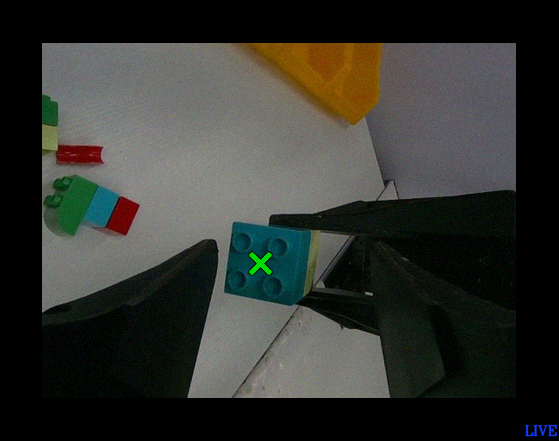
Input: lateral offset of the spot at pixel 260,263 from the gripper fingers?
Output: 1.2cm to the left
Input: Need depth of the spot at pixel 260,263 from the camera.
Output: 13.9cm
